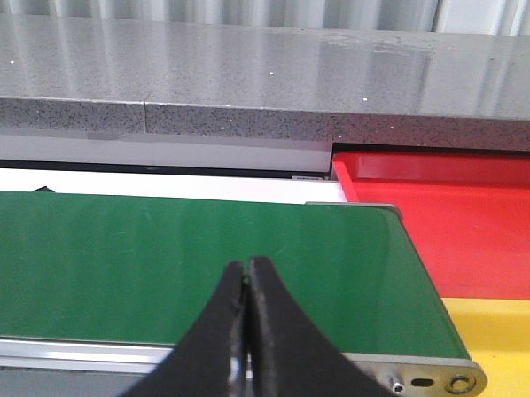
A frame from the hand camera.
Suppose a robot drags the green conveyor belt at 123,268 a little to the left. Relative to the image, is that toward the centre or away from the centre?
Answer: away from the centre
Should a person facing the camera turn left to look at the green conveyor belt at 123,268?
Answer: no
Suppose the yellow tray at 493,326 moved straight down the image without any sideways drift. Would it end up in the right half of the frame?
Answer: yes
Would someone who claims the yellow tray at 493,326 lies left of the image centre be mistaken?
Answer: yes
